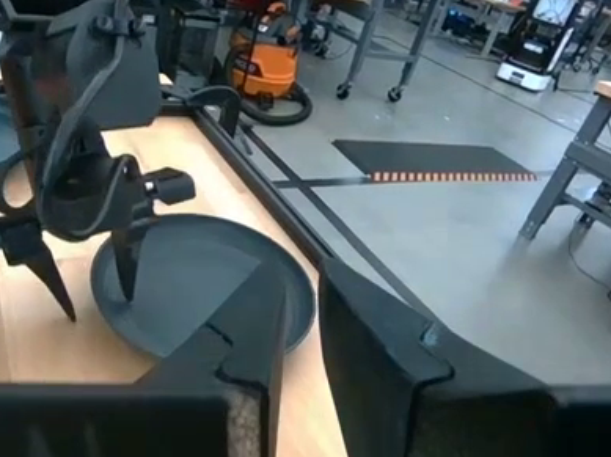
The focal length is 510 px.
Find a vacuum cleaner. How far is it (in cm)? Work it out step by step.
Pixel: (266, 40)
Opposite edges: (225, 72), (296, 61)
Apparent size = sqrt((296 - 225)**2 + (72 - 61)**2) = 72 px
Physical size ~ 46.5 cm
Depth = focal length * physical size / apparent size = 510 * 46.5 / 72 = 329.4 cm
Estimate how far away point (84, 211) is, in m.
0.322
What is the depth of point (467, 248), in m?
2.317
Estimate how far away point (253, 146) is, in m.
2.723
